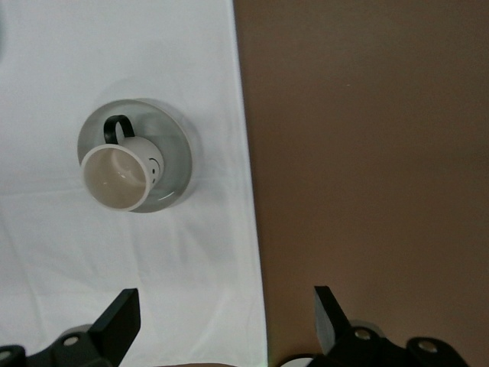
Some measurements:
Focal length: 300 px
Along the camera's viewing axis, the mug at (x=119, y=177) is 475mm out.
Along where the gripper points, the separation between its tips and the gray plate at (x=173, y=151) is 317mm.
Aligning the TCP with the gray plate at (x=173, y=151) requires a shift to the left.
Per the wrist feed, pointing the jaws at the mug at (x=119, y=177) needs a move up.
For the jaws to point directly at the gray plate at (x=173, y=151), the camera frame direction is up.
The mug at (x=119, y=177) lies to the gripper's left.
